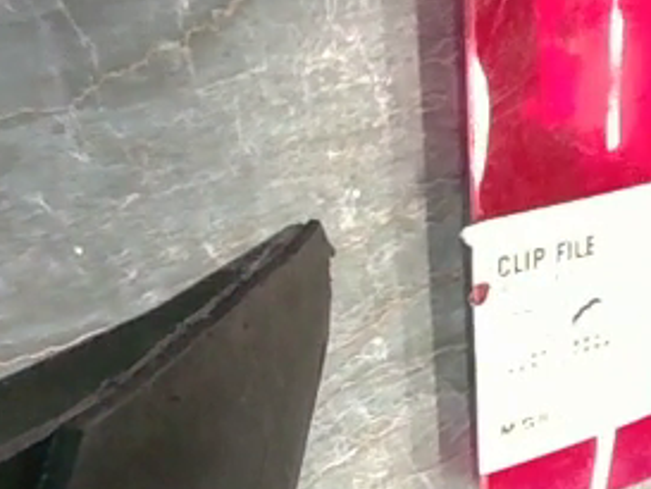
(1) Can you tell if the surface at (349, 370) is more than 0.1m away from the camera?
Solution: Yes
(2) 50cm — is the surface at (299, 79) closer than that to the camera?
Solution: Yes
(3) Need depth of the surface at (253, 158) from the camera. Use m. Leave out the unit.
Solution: 0.233
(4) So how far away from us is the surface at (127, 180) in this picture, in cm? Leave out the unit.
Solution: 22.8
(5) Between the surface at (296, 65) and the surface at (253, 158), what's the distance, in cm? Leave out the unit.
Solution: 2.2
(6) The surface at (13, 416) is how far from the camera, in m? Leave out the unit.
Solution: 0.093
